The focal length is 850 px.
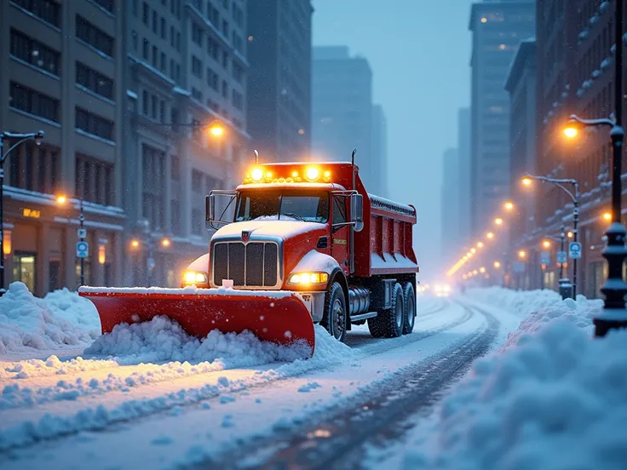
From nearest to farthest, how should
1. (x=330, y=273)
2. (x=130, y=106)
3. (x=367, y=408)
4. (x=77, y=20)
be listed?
(x=367, y=408) < (x=330, y=273) < (x=77, y=20) < (x=130, y=106)

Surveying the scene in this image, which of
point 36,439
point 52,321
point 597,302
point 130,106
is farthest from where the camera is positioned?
point 130,106

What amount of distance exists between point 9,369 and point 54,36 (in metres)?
39.5

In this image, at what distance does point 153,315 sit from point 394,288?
743cm

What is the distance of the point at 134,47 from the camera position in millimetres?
62969

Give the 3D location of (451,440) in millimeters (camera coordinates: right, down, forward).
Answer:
(1035, 1538, 6363)

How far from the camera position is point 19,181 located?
43094 millimetres

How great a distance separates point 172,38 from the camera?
2847 inches

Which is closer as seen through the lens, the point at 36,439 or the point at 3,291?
the point at 36,439

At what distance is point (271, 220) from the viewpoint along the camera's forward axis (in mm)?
15625

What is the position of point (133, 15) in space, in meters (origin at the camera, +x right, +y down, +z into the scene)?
(-13.25, -16.13, 62.59)

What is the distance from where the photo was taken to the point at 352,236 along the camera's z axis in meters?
17.0

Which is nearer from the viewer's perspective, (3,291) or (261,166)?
(261,166)

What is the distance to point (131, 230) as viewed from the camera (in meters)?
59.0

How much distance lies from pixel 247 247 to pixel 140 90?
51.7 m

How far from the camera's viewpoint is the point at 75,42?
50031 mm

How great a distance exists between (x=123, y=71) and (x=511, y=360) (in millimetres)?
53482

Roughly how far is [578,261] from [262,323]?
52.2 meters

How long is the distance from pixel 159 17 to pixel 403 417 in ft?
212

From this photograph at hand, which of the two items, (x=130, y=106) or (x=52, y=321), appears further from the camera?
(x=130, y=106)

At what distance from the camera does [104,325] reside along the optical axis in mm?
14250

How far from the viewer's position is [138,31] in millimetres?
63656

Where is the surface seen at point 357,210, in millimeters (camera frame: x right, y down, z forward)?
(799, -442, 15508)
